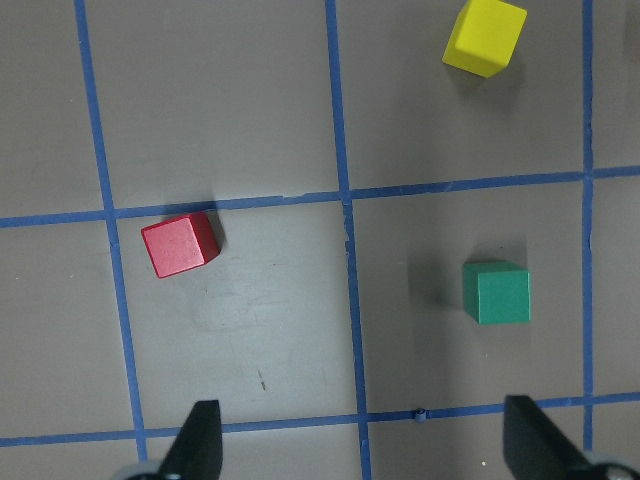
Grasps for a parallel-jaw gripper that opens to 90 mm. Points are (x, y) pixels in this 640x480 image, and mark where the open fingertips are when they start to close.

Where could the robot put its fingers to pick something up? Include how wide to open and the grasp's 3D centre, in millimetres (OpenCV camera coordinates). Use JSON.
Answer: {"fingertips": [[167, 205], [197, 276]], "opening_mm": 77, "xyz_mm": [-144, 2, 466]}

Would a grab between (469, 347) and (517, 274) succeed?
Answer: No

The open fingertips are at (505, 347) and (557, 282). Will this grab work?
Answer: No

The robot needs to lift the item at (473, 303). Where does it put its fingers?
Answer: [[453, 292], [532, 284]]

